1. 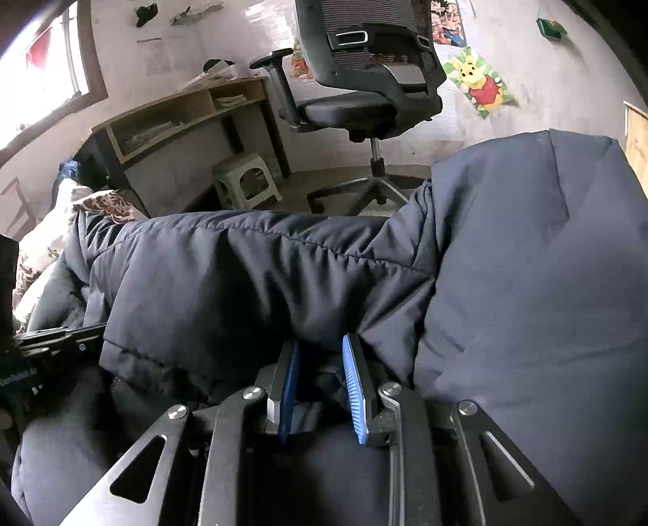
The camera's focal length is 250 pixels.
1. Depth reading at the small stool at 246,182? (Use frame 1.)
1136 millimetres
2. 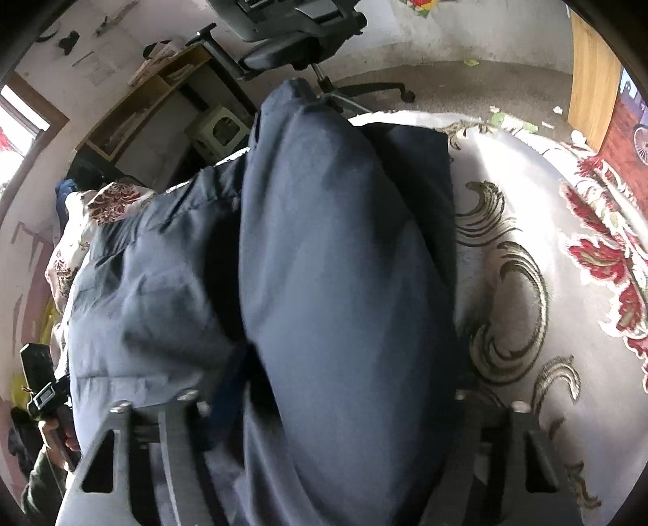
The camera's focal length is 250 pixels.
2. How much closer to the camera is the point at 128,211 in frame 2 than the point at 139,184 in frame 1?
386 millimetres
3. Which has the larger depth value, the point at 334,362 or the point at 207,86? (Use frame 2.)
the point at 207,86
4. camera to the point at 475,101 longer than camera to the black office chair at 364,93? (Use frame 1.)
yes
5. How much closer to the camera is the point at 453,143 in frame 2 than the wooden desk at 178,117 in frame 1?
510 millimetres
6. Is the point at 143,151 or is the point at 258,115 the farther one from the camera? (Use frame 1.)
the point at 258,115
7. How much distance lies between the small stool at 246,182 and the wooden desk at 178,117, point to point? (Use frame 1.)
517 millimetres
